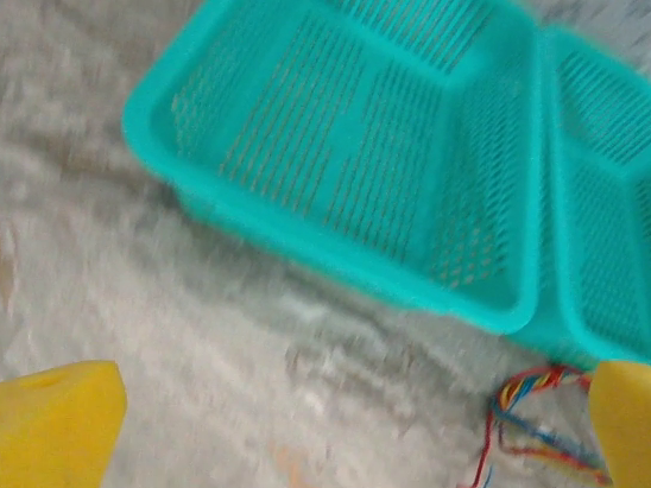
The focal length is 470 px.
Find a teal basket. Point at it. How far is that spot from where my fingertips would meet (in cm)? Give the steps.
Where the fingertips would meet: at (355, 387), depth ≈ 9.3 cm
Teal basket: at (341, 111), depth ≈ 43.6 cm
Ahead = object depth - fingertip depth = 43.6 - 9.3 = 34.3 cm
Right of the fingertips ≈ -0.8 cm
Down from the fingertips ≈ -13.0 cm
Straight-line distance = √(ahead² + right² + down²) = √(34.3² + (-0.8)² + (-13.0)²) = 36.7 cm
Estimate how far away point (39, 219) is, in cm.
28.9
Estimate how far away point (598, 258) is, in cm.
49.9
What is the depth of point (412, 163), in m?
0.445
